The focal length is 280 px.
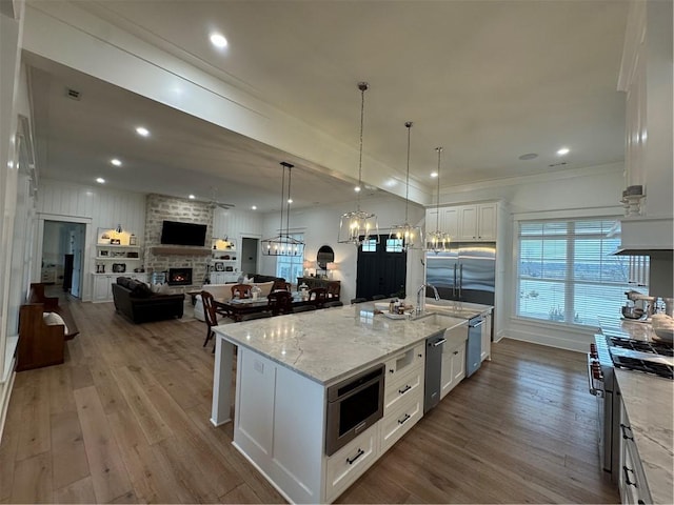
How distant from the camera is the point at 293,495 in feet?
5.91

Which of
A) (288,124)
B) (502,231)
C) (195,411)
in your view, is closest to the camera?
(195,411)

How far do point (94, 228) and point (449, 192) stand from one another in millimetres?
10012

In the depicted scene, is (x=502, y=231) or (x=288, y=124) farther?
(x=502, y=231)

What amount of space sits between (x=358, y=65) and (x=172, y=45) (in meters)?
1.67

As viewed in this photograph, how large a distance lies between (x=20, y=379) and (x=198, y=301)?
3.32m

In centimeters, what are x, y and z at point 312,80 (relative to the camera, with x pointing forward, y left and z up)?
(288, 25, 177)

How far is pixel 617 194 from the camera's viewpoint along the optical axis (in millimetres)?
4906

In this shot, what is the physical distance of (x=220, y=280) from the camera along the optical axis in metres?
10.4

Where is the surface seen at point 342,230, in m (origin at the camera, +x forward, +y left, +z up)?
(8.97, -0.19, 0.69)

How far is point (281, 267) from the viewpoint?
1117 centimetres

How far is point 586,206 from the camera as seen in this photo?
16.9 feet

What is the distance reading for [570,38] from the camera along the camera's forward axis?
226 centimetres

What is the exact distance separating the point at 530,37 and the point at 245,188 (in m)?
6.67

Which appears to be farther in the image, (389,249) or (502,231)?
(389,249)

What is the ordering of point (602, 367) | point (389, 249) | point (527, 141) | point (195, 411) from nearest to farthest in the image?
point (602, 367), point (195, 411), point (527, 141), point (389, 249)

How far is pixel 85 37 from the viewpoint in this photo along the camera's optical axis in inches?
85.0

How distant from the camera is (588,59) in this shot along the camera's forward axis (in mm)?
2492

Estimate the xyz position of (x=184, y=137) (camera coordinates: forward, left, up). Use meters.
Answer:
(4.13, 2.25, 1.70)

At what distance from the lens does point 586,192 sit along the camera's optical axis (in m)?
5.18

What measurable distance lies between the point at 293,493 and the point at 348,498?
361 millimetres

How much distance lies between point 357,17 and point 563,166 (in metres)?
5.07

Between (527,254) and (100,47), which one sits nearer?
(100,47)
